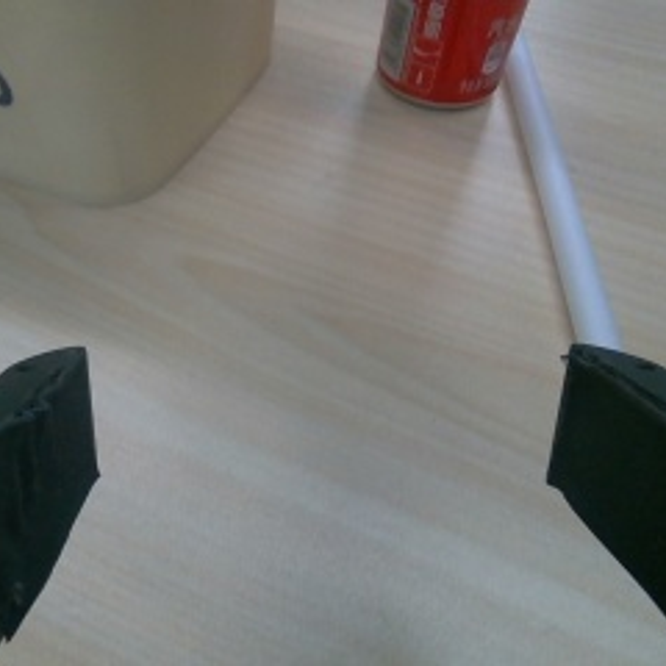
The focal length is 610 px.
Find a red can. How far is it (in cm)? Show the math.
Pixel: (448, 40)
Endpoints: (381, 54), (506, 54)
Span in the image = 506 − 381 = 125 px
Physical span ≈ 5.2 cm
Distance = focal length × physical span ÷ span in the image = 610 × 5.2 ÷ 125 = 25.4 cm
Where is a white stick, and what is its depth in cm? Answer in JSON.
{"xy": [595, 323], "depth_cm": 19.8}
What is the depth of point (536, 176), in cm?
24.1
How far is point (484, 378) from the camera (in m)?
0.188
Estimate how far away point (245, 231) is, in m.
0.221
